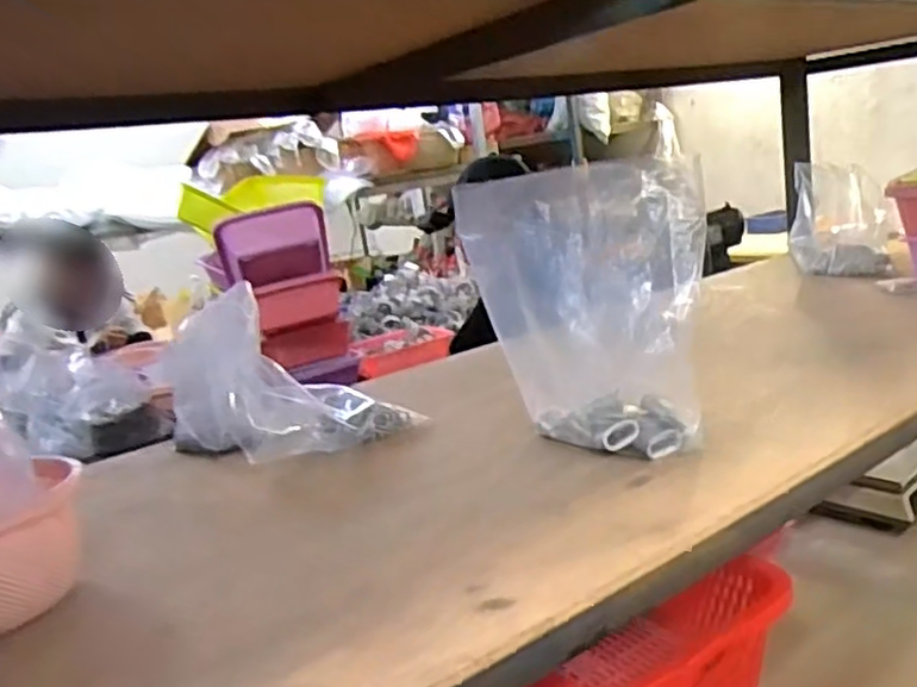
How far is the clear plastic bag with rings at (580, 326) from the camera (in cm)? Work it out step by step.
Edge pixels: (600, 163), (600, 451)
Physical size ≈ 26.1 cm
Apparent size = 451 - 163 = 288 px
Focal length ≈ 790 px
Distance from the camera = focal length × physical size / apparent size = 790 × 26.1 / 288 = 71.6 cm
